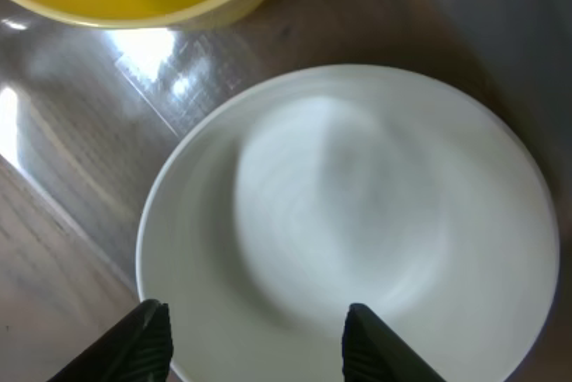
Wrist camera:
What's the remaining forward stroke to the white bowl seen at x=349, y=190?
0.086 meters in the pointing direction.
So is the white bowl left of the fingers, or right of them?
Right, no doubt.
